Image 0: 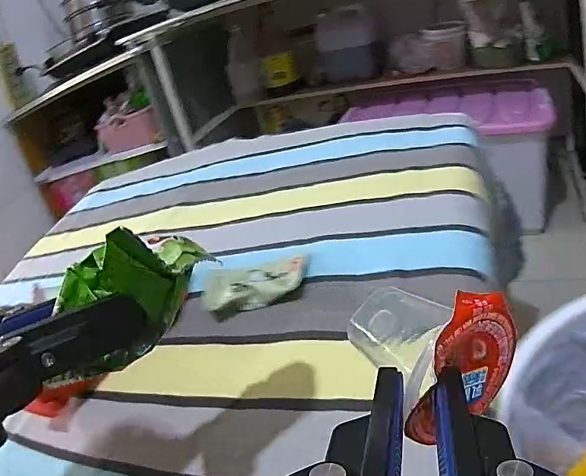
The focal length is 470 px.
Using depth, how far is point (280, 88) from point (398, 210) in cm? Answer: roughly 109.1 cm
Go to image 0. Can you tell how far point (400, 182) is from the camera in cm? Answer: roughly 40.4 cm
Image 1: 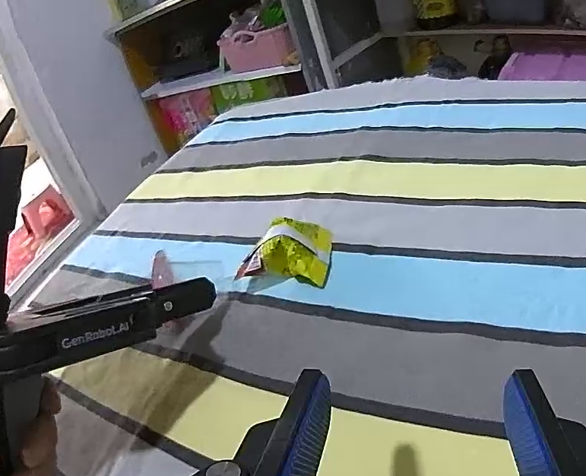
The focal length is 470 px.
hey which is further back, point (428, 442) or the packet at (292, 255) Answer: the packet at (292, 255)
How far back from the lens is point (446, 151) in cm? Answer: roughly 34.2 cm
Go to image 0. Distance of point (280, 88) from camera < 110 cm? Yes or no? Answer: no
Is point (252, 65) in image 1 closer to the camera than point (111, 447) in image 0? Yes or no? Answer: no
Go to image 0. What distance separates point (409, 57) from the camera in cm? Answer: roughly 116.2 cm
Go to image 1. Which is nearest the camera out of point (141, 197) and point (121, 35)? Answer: point (141, 197)
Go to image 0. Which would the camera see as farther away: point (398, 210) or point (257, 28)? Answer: point (257, 28)
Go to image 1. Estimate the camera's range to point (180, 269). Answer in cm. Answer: roughly 34.3 cm
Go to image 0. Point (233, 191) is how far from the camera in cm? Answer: roughly 50.7 cm
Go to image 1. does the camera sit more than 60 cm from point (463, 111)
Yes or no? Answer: no
